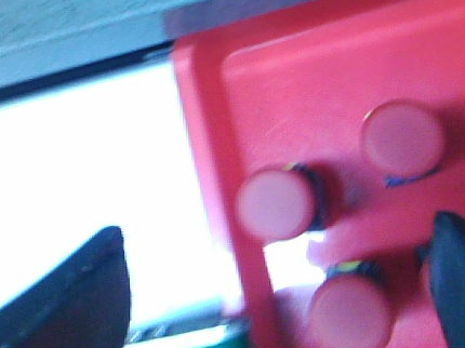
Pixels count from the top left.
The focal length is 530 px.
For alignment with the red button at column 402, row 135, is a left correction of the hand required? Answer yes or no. no
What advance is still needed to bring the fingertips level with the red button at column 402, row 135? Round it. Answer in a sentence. To be level with the red button at column 402, row 135, the gripper must still advance 5 in.
